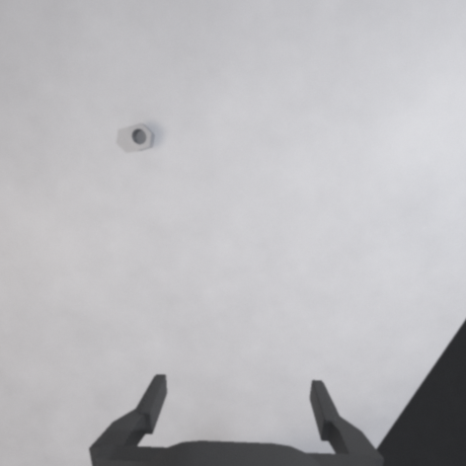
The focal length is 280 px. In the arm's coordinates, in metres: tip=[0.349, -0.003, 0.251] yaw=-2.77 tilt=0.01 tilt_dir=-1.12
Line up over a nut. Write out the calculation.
Nut: pixel (133, 133)
Where the gripper would land: (243, 260)
Error right in the picture ≈ -0.130 m
Error up in the picture ≈ 0.151 m
Picture right, in the arm's axes = (cos(yaw), sin(yaw)) = (cos(-2.77), sin(-2.77)) = (-0.932, -0.363)
Picture up, in the arm's axes = (-sin(yaw), cos(yaw)) = (0.363, -0.932)
Move = error right * picture right + error up * picture up = -0.130 * (-0.932, -0.363) + 0.151 * (0.363, -0.932) = (0.176, -0.094) m
New position = tip + move = (0.349, -0.003) + (0.176, -0.094) = (0.525, -0.097) m
Distance to move = sqrt(0.176^2 + (-0.094)^2) = 0.200 m
Already lined up (within 0.02 m)? 0.200 >= 0.02, so no
